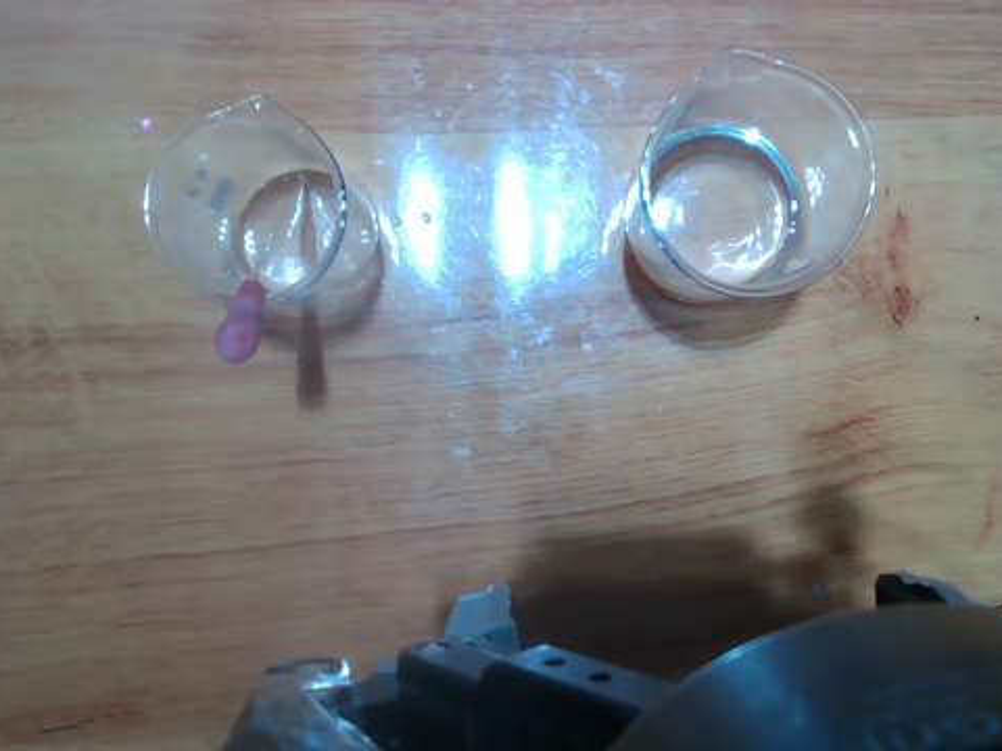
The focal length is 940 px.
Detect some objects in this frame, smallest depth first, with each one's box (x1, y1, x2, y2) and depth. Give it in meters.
pink dropper: [215, 280, 267, 363], 0.305 m
clear glass beaker: [626, 50, 875, 302], 0.417 m
clear glass beaker: [144, 94, 378, 307], 0.420 m

